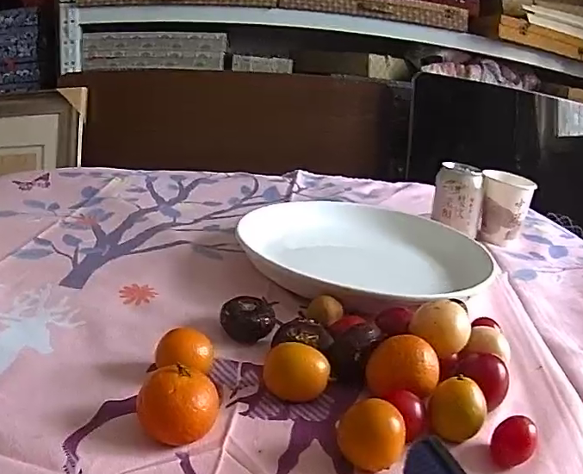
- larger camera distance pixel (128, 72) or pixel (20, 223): pixel (128, 72)
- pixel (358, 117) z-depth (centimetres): 138.8
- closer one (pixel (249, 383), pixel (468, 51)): pixel (249, 383)
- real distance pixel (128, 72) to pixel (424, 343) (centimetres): 122.8
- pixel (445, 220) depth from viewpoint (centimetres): 64.8
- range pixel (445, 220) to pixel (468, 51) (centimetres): 102.5
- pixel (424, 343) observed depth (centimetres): 32.2
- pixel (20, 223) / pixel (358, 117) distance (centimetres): 101.5
